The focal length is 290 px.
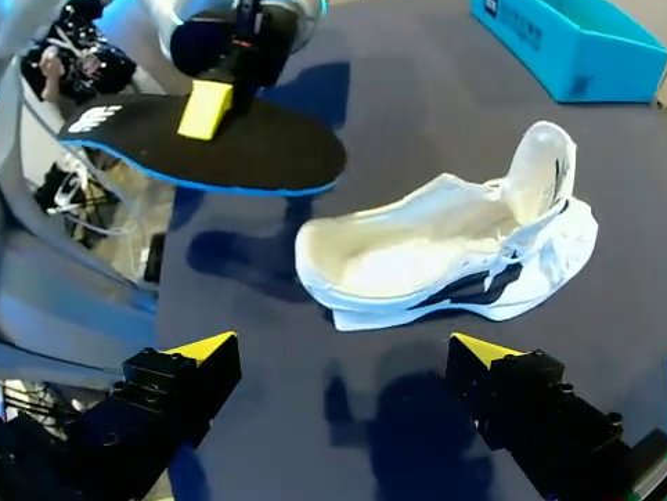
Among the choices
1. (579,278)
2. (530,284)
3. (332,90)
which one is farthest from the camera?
(332,90)

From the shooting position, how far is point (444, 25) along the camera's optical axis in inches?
17.80

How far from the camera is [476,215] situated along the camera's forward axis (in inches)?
8.34

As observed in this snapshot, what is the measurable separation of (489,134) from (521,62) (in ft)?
0.751

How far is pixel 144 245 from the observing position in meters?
1.494

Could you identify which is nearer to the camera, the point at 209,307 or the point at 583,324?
the point at 583,324

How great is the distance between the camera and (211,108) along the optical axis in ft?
0.507

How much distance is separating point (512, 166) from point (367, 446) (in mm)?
267

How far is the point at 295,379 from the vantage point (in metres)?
0.272

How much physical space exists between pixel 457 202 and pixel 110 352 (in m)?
0.721

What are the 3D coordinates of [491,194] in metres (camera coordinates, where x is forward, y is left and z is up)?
(0.187, -0.115, 0.040)

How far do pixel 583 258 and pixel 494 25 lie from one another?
50.2cm

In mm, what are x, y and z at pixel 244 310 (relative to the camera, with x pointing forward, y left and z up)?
(316, 101, -69)

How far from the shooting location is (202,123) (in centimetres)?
15.5

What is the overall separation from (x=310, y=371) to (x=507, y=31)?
2.082 ft

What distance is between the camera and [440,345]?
25.0cm

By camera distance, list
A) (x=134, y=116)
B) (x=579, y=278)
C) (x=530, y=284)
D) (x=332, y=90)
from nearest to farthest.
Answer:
(x=134, y=116), (x=530, y=284), (x=579, y=278), (x=332, y=90)

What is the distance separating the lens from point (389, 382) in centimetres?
24.9

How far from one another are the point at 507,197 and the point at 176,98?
10.01 inches

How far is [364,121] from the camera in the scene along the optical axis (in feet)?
1.252

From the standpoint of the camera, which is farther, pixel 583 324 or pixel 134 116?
pixel 583 324

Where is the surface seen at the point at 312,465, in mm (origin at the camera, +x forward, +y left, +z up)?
(232, 23, -215)

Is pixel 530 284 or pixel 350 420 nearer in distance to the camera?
pixel 530 284
